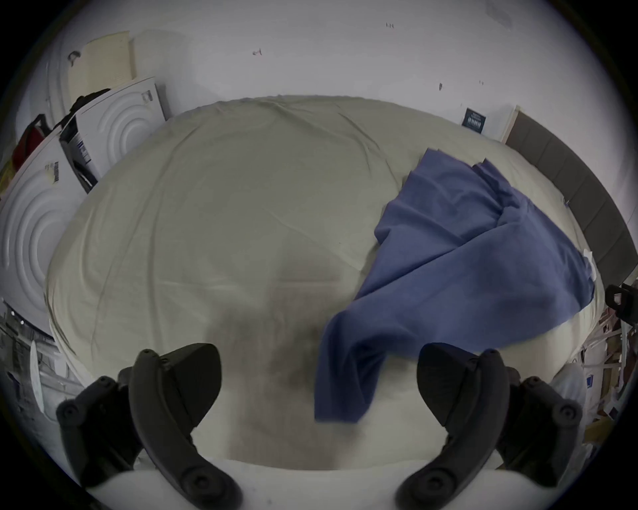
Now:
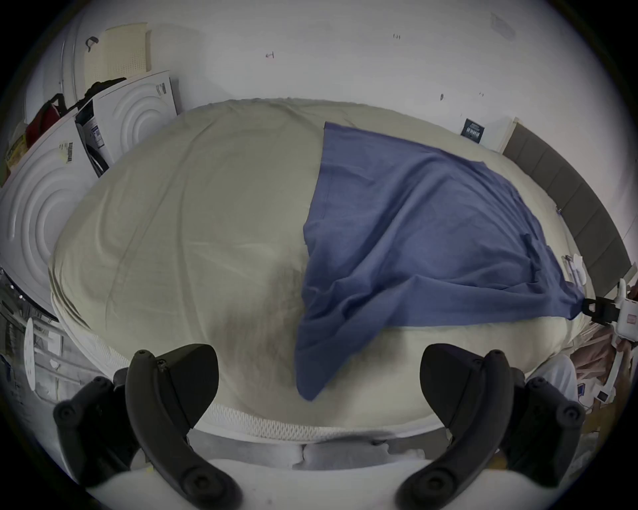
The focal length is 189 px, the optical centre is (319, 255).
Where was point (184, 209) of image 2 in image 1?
[156, 235]
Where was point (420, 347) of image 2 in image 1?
hidden
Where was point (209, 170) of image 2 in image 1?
[186, 184]
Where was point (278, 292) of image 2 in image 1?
[259, 349]
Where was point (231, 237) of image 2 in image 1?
[203, 274]
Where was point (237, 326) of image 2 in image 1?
hidden
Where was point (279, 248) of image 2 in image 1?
[258, 289]
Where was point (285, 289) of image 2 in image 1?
[267, 346]
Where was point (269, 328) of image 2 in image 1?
[251, 393]
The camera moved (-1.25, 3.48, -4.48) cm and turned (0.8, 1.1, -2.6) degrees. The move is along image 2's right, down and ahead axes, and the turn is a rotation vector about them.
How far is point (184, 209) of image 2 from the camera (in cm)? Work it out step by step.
Same point in image 1: (156, 235)
Lens distortion: too large to triangulate
Depth ≈ 21.9 cm
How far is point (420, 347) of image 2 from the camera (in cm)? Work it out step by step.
Same point in image 1: hidden, so can't triangulate
Depth ≈ 14.4 cm
